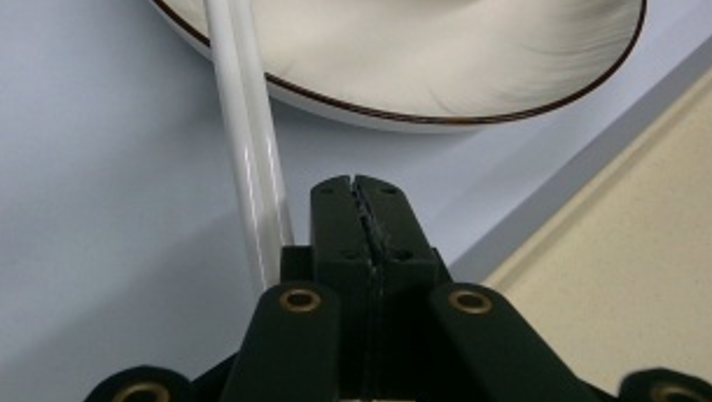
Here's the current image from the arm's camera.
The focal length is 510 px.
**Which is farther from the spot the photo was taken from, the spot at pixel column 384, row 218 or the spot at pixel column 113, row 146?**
the spot at pixel column 113, row 146

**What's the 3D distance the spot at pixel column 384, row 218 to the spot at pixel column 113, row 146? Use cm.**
approximately 9.1 cm

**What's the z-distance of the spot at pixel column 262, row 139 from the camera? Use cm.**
approximately 10.3 cm

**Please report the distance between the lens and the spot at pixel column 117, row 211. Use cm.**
approximately 13.2 cm

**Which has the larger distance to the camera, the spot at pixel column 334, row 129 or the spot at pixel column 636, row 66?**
the spot at pixel column 636, row 66

